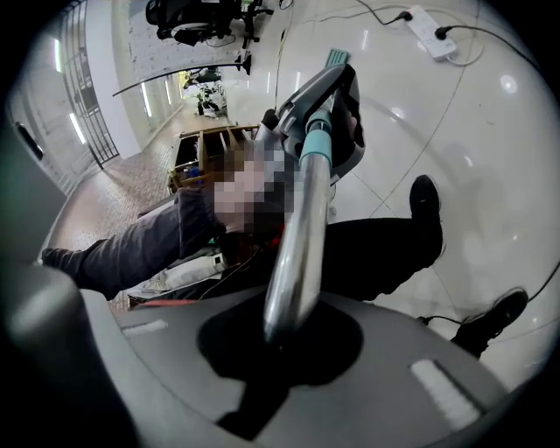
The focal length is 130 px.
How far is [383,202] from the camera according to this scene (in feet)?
1.537

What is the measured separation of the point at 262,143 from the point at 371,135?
0.526 metres

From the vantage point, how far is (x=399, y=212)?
417 millimetres

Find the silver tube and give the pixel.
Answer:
(302, 237)

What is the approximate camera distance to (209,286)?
0.529 metres

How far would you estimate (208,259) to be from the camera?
0.562 m

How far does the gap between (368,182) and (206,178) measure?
0.714 m

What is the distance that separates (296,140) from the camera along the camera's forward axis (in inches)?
6.10

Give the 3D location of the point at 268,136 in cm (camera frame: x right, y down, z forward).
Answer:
(-1.9, -12.0, 16.4)

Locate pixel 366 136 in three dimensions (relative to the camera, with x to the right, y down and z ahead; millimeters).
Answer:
(353, -362, 441)

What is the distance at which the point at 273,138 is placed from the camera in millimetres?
163

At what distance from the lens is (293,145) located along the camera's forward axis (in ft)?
0.499

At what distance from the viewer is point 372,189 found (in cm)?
49.9

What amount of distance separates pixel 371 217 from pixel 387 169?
0.228 m
